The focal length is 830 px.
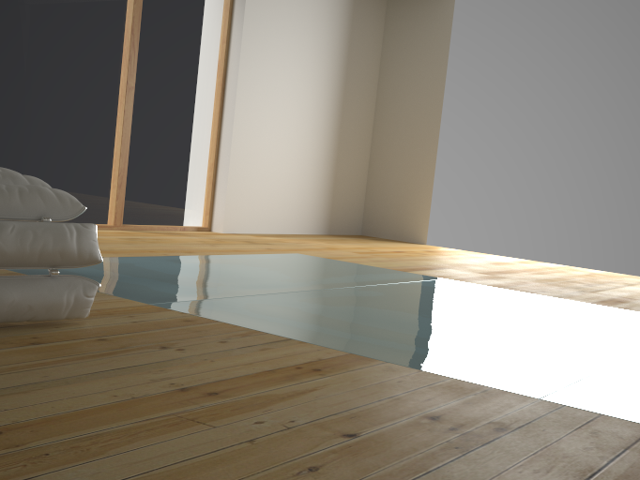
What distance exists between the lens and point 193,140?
643cm

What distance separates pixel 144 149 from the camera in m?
6.03

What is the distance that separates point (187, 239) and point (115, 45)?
1409mm

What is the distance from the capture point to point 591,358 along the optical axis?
2823mm

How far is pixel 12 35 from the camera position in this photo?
5.03 meters

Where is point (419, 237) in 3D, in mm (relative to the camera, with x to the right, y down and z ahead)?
(952, -22, 7990)

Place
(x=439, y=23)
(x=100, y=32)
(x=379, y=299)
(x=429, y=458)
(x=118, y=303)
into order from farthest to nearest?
(x=439, y=23) → (x=100, y=32) → (x=379, y=299) → (x=118, y=303) → (x=429, y=458)

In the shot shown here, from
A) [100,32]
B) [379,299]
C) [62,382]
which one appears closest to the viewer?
[62,382]

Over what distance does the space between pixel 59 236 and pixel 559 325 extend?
84.1 inches

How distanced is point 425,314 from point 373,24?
521cm

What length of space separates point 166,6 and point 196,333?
4074 mm

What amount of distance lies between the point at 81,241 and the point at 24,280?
0.19m

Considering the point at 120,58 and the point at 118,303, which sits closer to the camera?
the point at 118,303

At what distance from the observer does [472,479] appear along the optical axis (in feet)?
4.88

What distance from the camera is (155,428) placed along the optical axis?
1583 millimetres

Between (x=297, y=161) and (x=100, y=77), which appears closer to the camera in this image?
(x=100, y=77)

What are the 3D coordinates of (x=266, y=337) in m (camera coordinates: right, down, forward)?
(-0.17, 0.30, 2.58)

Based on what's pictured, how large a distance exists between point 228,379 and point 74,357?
39 cm

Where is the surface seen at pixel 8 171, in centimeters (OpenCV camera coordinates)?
(-101, -22, 271)

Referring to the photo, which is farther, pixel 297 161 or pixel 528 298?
pixel 297 161

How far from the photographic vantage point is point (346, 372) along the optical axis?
7.30 feet

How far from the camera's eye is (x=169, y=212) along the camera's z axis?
632 centimetres

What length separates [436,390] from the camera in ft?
7.00
